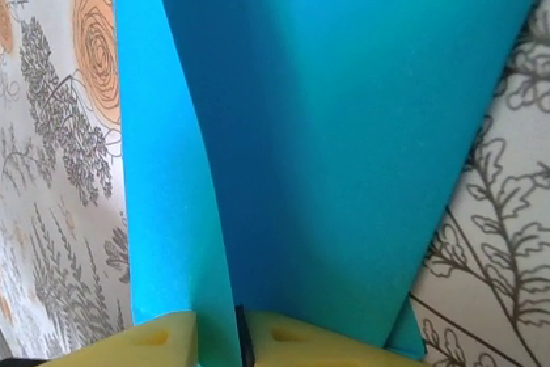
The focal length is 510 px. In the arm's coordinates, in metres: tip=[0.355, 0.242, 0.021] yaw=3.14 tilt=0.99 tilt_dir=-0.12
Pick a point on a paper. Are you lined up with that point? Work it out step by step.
Paper: pixel (342, 59)
Where the gripper would land if lowered straight down: (221, 332)
Gap right in the image ≈ 0.020 m
Gap up in the image ≈ 0.052 m
Image right, in the arm's axes = (cos(yaw), sin(yaw)) = (cos(3.14), sin(3.14)) = (-1.000, 0.002)
Image up, in the arm's axes = (-sin(yaw), cos(yaw)) = (-0.002, -1.000)
Move = gap right * image right + gap up * image up = 0.020 * (-1.000, 0.002) + 0.052 * (-0.002, -1.000) = (-0.020, -0.052) m
New position = tip + move = (0.355, 0.242) + (-0.020, -0.052) = (0.335, 0.190) m
Distance to move = sqrt((-0.020)^2 + (-0.052)^2) = 0.056 m
Lined up (within 0.02 m)? 0.056 >= 0.02, so no
